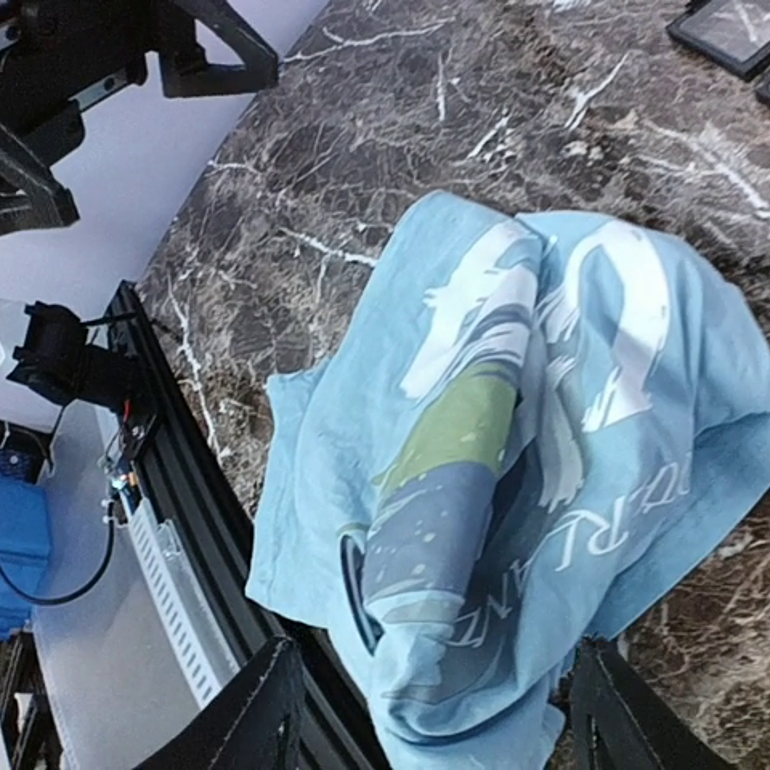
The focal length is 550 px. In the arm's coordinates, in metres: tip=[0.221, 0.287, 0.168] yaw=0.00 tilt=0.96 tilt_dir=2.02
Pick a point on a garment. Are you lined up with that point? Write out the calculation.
Garment: at (581, 401)
Going straight down, the gripper lands at: (546, 640)
Error right in the image ≈ 0.005 m
Error up in the image ≈ 0.078 m
Image right, in the arm's axes = (cos(yaw), sin(yaw)) = (cos(0.00), sin(0.00)) = (1.000, 0.000)
Image up, in the arm's axes = (-sin(yaw), cos(yaw)) = (0.000, 1.000)
Move = error right × image right + error up × image up = 0.005 × (1.000, 0.000) + 0.078 × (0.000, 1.000) = (0.005, 0.078) m
Goal = tip + move = (0.221, 0.287) + (0.005, 0.078) = (0.226, 0.365) m
Length of the move = √(0.005² + 0.078²) = 0.078 m
Lined up (within 0.02 m)? 0.078 ≥ 0.02, so no
